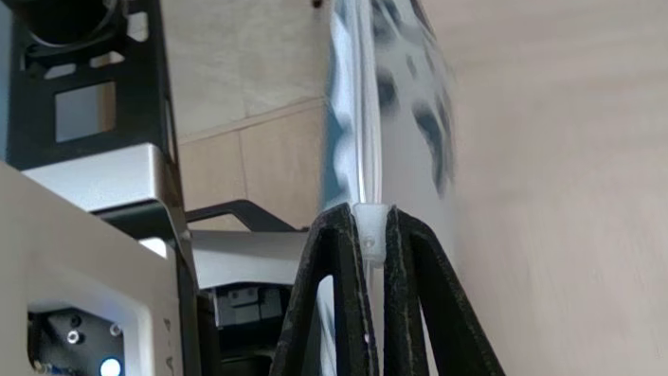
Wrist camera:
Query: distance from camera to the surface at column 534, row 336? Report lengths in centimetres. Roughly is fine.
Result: about 25 centimetres
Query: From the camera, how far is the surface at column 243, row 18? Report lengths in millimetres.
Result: about 1513 millimetres
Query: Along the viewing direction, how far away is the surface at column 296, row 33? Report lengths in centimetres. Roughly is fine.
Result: about 144 centimetres
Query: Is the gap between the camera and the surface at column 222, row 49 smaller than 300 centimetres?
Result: yes
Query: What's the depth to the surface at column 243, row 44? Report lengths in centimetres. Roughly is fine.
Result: about 148 centimetres
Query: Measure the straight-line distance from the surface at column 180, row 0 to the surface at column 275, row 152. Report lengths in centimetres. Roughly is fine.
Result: about 57 centimetres
